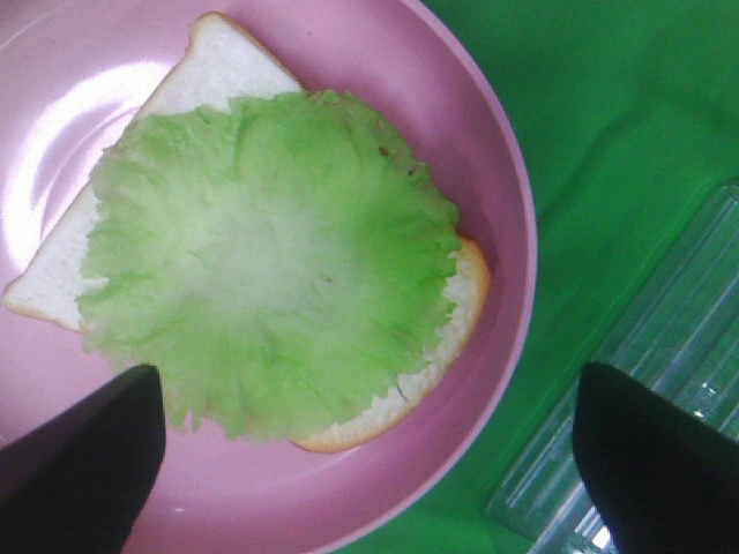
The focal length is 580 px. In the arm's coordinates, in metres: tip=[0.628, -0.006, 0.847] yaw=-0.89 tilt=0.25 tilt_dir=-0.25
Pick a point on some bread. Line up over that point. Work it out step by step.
Bread: at (224, 66)
Where the gripper would land: (323, 310)
Gap right in the picture ≈ -0.027 m
Gap up in the picture ≈ 0.073 m
Picture right, in the arm's axes = (cos(yaw), sin(yaw)) = (cos(-0.89), sin(-0.89)) = (0.629, -0.777)
Picture up, in the arm's axes = (-sin(yaw), cos(yaw)) = (0.777, 0.629)
Move = gap right × picture right + gap up × picture up = -0.027 × (0.629, -0.777) + 0.073 × (0.777, 0.629) = (0.040, 0.067) m
Target = tip + move = (0.628, -0.006) + (0.040, 0.067) = (0.668, 0.061) m
Length of the move = √(0.040² + 0.067²) = 0.078 m
Lined up already (within 0.02 m)? 0.078 ≥ 0.02, so no
